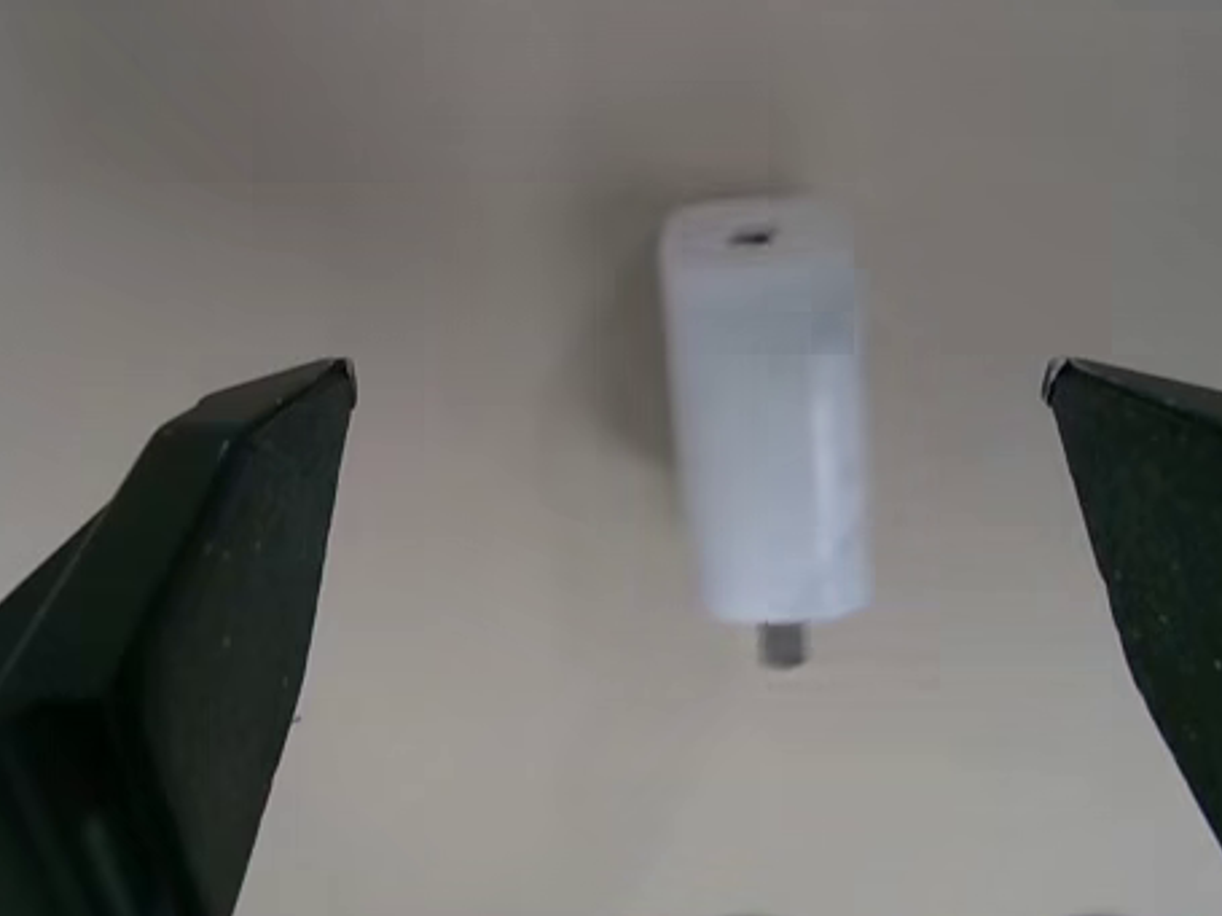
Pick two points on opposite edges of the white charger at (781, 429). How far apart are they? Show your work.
True size ~ 2.4 cm
Edges: (674, 438), (867, 423)
Size in the image = sqrt((867 - 674)**2 + (438 - 423)**2) = 194 px
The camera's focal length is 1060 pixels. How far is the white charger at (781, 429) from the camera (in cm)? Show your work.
Depth = focal length * true size / size in the image = 1060 * 2.4 / 194 = 13.1 cm
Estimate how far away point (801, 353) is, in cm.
12.5
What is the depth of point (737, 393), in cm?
12.8
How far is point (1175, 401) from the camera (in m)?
0.08
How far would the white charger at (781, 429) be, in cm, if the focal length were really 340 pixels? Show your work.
Depth = focal length * true size / size in the image = 340 * 2.4 / 194 = 4.2 cm
